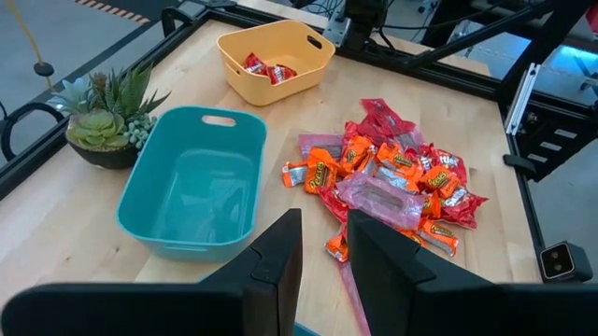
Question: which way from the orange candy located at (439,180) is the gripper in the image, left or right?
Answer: left

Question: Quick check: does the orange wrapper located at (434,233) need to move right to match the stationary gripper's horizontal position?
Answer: nope

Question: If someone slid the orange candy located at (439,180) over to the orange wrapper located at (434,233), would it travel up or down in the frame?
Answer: down

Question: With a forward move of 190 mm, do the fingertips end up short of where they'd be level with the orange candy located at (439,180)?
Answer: yep

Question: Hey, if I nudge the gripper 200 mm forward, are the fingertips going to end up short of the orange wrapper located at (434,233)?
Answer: yep

